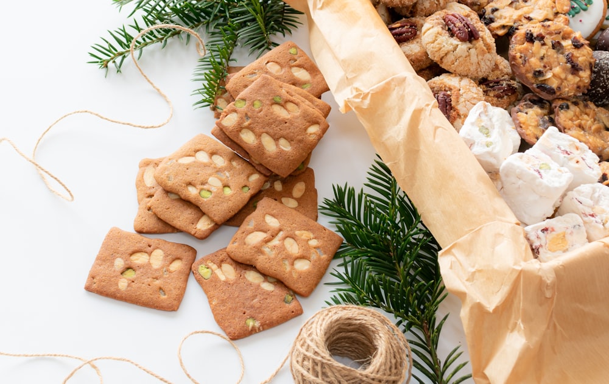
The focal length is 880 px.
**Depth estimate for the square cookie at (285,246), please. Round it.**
Approximately 56 cm.

